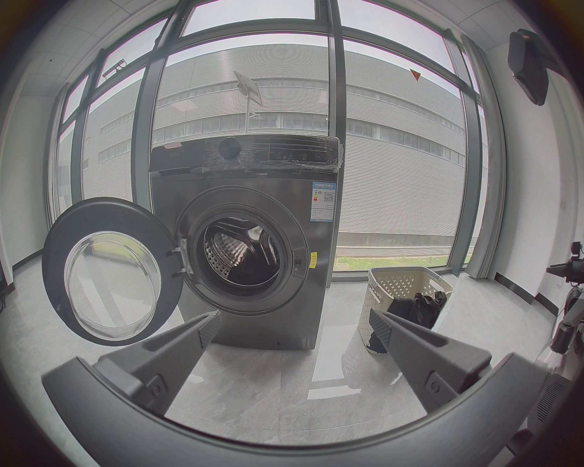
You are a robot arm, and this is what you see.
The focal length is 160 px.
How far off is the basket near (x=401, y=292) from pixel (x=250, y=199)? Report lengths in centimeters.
Pixel (x=250, y=199) and the basket near (x=401, y=292) sit about 88.1 centimetres from each other.

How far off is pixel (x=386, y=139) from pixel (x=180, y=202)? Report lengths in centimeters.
Pixel (x=180, y=202) and pixel (x=386, y=139) sit about 129.0 centimetres from each other.

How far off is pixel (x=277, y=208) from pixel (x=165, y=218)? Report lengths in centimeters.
Pixel (x=165, y=218) and pixel (x=277, y=208) sit about 37.4 centimetres from each other.

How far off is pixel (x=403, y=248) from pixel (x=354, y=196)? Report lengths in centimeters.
Pixel (x=354, y=196) and pixel (x=403, y=248) sit about 68.0 centimetres from each other.

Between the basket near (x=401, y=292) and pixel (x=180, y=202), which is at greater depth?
Given the basket near (x=401, y=292) and pixel (x=180, y=202), the farther one from the lens is the basket near (x=401, y=292).

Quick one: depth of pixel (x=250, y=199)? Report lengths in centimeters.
From the lens, pixel (x=250, y=199) is about 42.7 centimetres away.

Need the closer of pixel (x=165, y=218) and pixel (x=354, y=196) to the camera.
In the comparison between pixel (x=165, y=218) and pixel (x=354, y=196), the closer to the camera is pixel (x=165, y=218).

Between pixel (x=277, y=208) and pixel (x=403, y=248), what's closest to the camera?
Of pixel (x=277, y=208) and pixel (x=403, y=248), the one in front from the camera's view is pixel (x=277, y=208).

